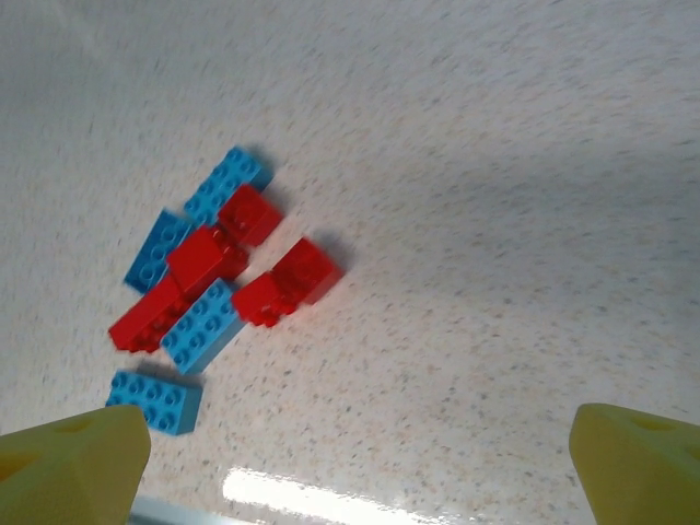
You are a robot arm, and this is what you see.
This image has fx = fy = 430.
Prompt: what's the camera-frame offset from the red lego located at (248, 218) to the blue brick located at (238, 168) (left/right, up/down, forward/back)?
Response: Left 10 millimetres, then up 36 millimetres, then forward 10 millimetres

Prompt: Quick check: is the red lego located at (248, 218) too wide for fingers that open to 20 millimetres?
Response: Yep

